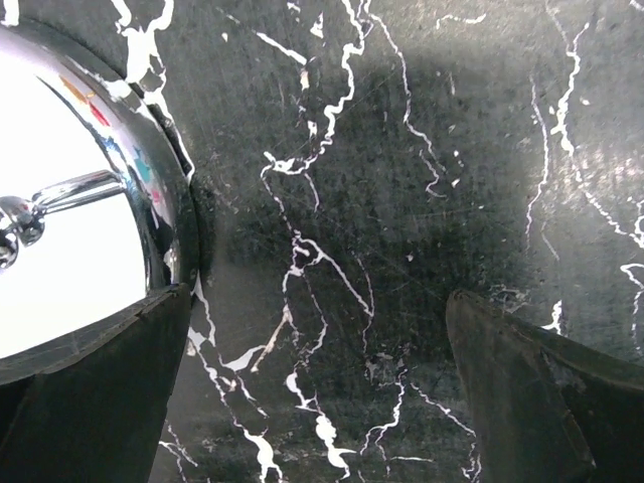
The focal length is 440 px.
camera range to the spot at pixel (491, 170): 13 centimeters
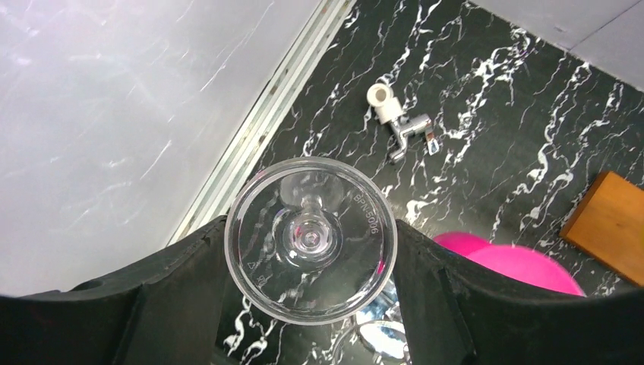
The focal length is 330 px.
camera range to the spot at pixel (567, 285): 18 centimeters
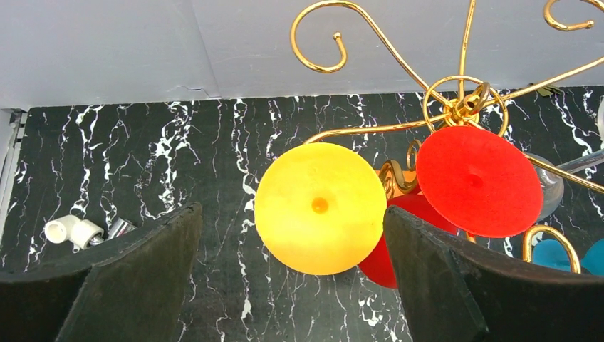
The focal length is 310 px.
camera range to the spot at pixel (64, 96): 53 centimeters
